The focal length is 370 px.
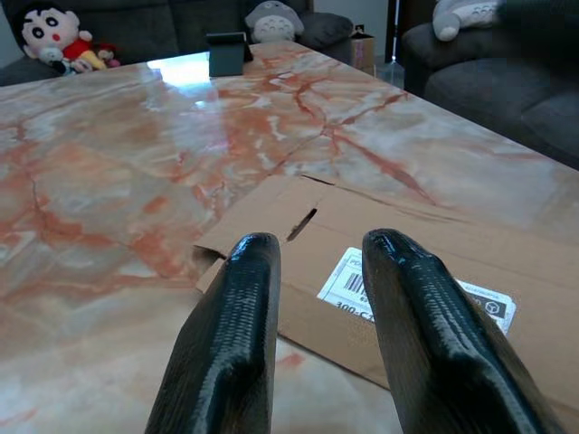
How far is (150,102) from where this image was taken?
1.852 ft

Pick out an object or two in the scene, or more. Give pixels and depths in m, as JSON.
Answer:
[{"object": "cardboard", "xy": [443, 240], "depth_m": 0.242}]

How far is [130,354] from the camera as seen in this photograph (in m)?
0.202

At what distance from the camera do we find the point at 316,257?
24.1cm

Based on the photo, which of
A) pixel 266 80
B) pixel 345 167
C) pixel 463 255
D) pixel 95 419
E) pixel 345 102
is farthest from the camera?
pixel 266 80

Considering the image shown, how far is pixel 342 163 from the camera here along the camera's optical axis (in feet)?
1.172

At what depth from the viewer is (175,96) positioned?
579 millimetres

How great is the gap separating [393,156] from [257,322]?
32.6 cm

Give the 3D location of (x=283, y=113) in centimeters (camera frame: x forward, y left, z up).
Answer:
(47.7, 1.1, 13.2)

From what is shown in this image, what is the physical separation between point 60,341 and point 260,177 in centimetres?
20.1

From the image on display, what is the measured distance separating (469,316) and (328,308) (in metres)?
0.152

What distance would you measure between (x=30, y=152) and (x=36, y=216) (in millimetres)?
173

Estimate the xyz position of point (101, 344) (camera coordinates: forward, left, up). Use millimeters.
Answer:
(210, 110, -74)

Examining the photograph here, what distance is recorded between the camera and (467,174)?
1.065ft

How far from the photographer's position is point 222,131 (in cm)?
44.5

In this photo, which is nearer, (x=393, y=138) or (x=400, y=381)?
(x=400, y=381)

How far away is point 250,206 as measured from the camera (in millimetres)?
290

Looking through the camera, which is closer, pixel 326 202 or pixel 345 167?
pixel 326 202
